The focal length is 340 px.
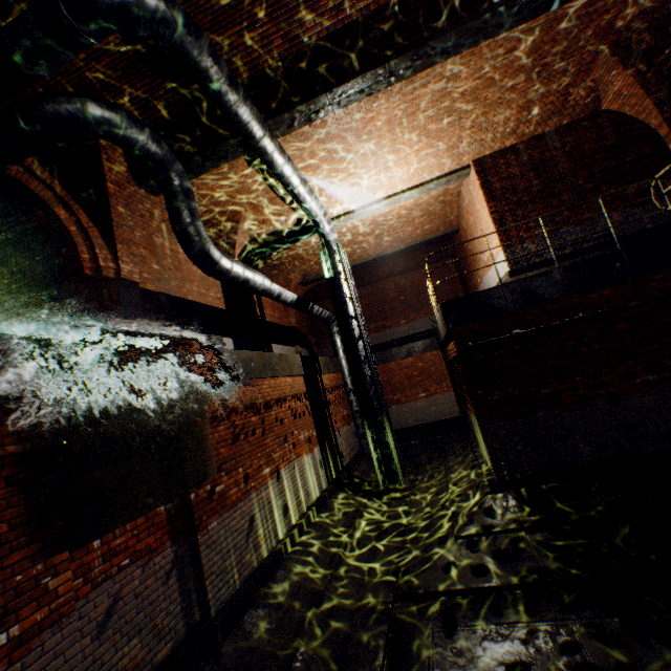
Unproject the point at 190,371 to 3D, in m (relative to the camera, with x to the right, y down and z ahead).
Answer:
(-2.58, 0.64, 5.96)

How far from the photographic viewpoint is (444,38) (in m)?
6.20

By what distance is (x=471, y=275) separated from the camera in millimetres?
15859

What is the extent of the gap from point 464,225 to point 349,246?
4999 mm

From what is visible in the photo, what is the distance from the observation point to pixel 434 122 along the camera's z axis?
8969 millimetres

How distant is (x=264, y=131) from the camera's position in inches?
279

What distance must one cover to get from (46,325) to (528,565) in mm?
11586

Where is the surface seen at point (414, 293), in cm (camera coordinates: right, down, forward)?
(487, -261, 2062)

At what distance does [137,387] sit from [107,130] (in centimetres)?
438

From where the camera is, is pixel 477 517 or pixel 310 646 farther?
pixel 477 517

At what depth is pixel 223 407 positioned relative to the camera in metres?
6.73

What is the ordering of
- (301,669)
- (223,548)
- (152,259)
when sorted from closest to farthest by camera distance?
(301,669)
(223,548)
(152,259)

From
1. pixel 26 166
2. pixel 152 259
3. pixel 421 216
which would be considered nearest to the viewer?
pixel 26 166

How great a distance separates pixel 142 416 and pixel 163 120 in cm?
584

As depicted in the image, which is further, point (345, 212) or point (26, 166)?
point (345, 212)

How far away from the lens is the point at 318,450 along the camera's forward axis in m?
10.7

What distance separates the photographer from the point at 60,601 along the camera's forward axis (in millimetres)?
3363

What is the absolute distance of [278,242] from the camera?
12398 millimetres

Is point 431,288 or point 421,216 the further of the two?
point 421,216

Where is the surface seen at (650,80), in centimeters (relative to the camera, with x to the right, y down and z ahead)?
(808, -655, 861)

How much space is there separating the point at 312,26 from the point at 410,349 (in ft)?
47.5

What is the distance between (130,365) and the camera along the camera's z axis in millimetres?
5738

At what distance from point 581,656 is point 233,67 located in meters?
10.3
